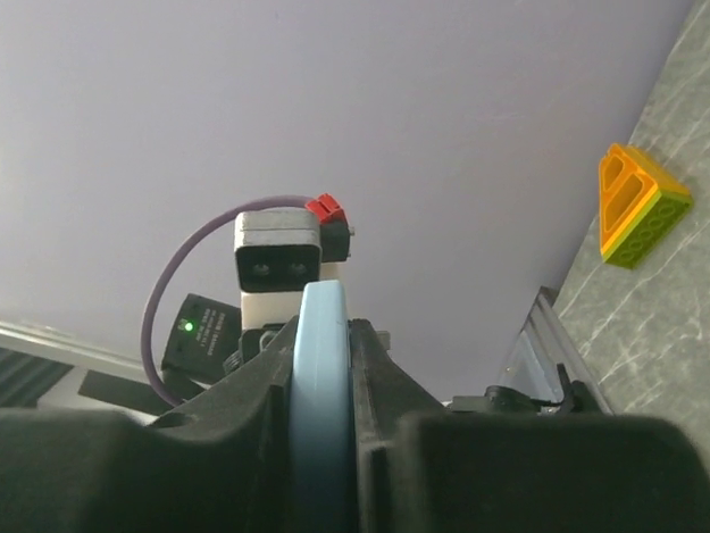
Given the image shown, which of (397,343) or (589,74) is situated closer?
(589,74)

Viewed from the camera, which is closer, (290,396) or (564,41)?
(290,396)

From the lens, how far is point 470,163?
2.142 feet

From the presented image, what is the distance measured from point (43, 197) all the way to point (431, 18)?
60.7 cm

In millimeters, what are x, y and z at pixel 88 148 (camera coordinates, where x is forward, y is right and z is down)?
(691, -379, -167)

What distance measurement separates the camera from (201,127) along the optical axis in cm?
66.5

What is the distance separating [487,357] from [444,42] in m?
0.461

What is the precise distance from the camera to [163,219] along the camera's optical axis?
72.5 centimetres

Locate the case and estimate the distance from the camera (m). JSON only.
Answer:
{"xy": [320, 369], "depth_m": 0.106}

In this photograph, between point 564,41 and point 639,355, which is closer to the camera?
point 639,355

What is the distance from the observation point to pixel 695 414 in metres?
0.381

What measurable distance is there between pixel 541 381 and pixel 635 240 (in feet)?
0.771

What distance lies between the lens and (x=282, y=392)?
9.1 centimetres

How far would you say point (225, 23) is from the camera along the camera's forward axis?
1.999 feet

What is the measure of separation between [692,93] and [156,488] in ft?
1.967

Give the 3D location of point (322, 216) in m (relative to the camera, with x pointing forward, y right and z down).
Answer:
(0.245, -0.017, -0.025)

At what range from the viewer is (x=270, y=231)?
0.235 metres

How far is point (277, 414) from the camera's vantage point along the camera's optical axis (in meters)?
0.086
